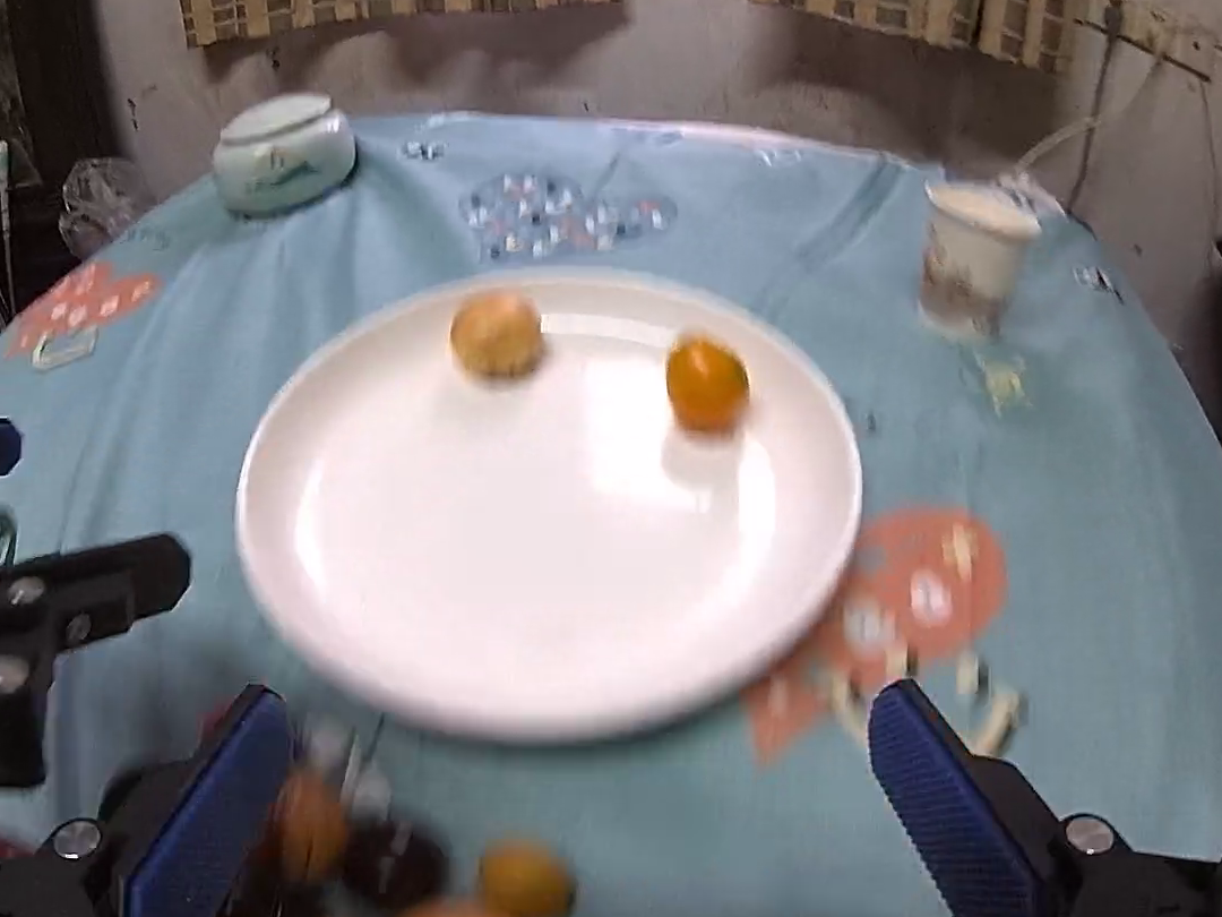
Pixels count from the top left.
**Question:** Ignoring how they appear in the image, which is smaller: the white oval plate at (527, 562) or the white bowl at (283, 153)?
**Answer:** The white bowl.

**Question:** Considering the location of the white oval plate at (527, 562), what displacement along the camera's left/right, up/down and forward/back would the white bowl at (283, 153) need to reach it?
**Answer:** 23.6cm to the right, 31.7cm down and 23.4cm back.

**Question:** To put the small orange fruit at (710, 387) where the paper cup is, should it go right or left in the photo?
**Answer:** Right.

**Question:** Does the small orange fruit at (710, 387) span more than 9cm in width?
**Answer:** No.

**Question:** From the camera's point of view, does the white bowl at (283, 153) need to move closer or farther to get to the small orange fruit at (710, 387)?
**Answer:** Closer.

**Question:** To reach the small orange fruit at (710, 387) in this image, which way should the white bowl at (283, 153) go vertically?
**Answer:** Down.

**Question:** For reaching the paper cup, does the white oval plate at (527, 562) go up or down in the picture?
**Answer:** Up.

